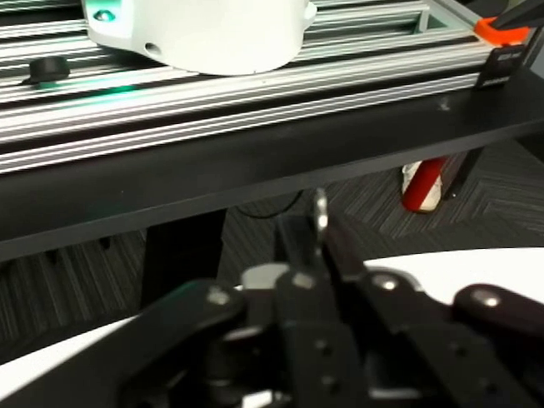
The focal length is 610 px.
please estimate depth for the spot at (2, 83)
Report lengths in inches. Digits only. 14.6
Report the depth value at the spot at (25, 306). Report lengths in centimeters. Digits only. 127.0
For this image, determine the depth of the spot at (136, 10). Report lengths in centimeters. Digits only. 39.6
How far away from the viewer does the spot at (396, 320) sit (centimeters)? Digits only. 11.7
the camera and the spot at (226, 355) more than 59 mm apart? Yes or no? yes
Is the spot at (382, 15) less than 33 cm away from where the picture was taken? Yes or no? no
